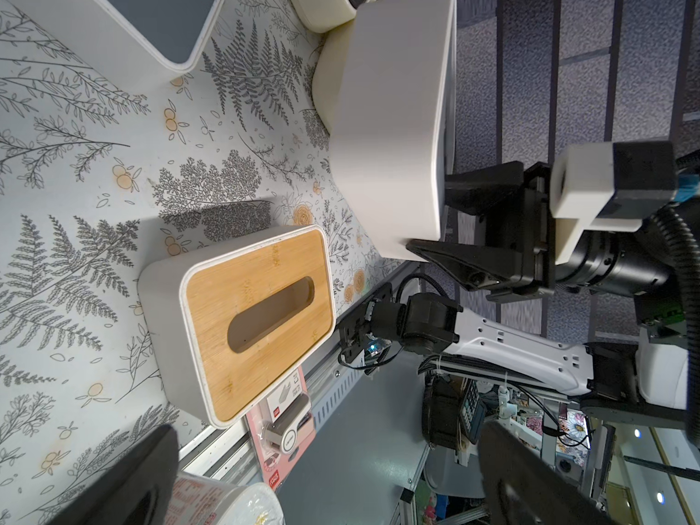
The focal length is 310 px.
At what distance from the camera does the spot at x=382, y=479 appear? About 65.3cm.
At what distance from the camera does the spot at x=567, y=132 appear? About 63.2cm.
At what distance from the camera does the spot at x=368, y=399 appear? About 58.7cm.
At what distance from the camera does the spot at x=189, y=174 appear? About 25.7cm.
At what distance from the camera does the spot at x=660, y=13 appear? About 54.2cm.
